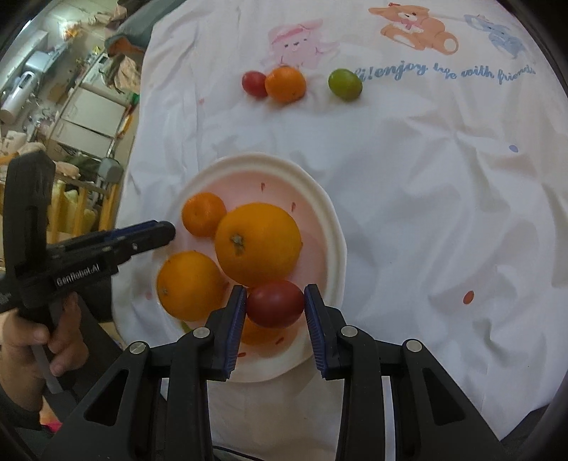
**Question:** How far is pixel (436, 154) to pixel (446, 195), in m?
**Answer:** 0.035 m

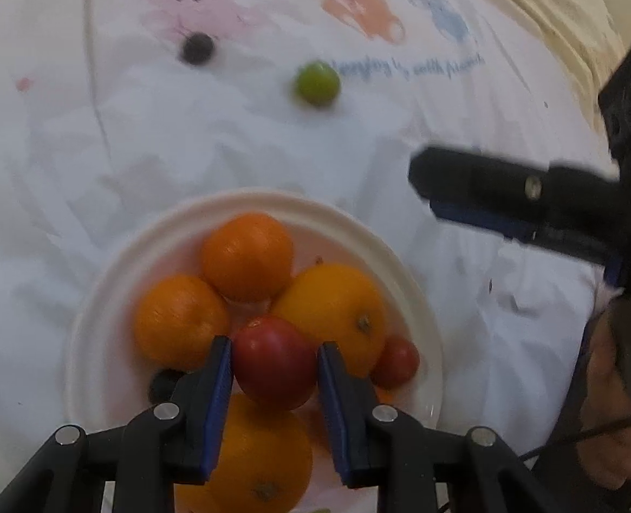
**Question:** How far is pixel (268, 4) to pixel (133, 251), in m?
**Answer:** 0.253 m

